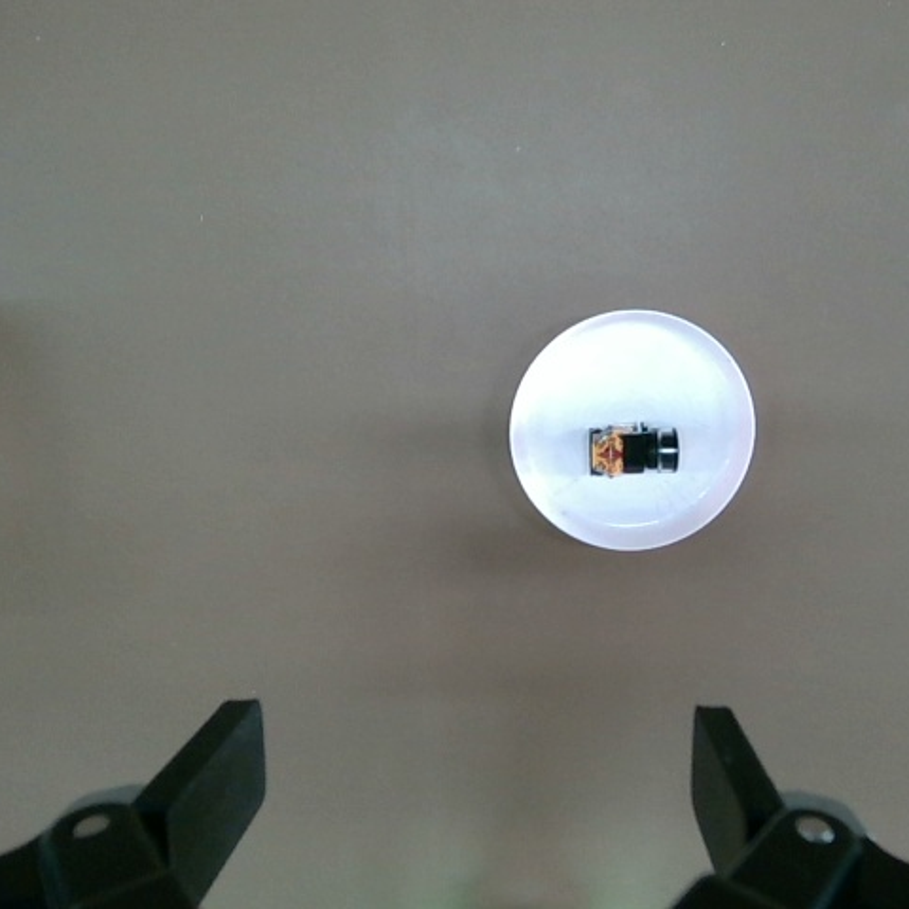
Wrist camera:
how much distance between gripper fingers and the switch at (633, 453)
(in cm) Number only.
39.9
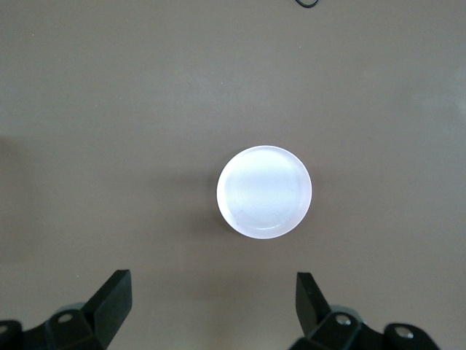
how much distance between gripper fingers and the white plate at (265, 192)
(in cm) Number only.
40.8
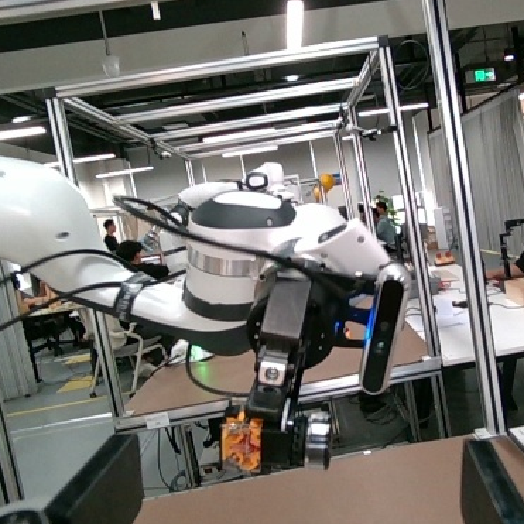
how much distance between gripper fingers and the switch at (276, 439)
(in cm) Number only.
34.1
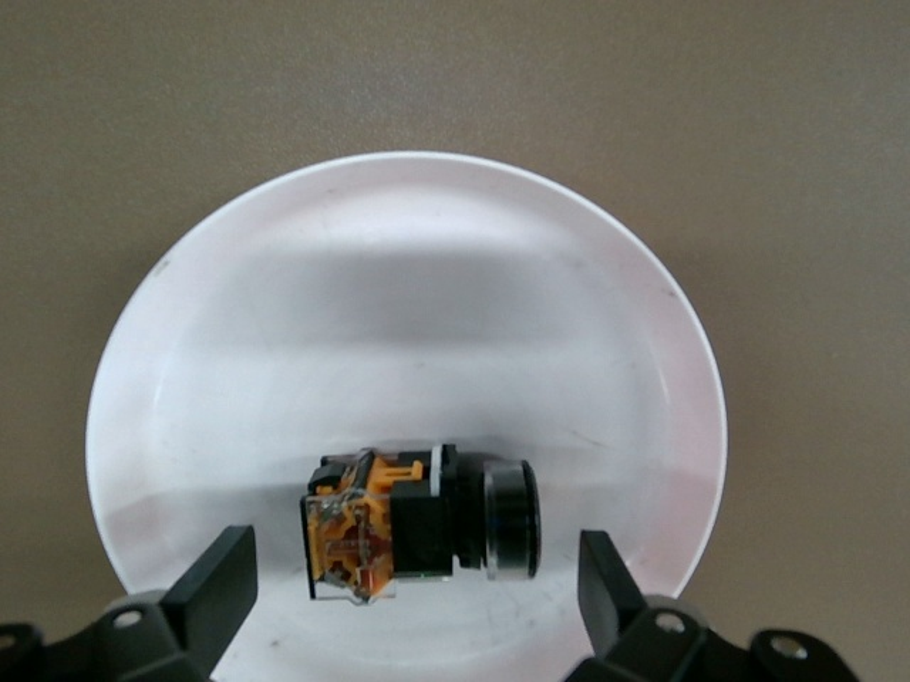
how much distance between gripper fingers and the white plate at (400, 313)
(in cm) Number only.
6.9
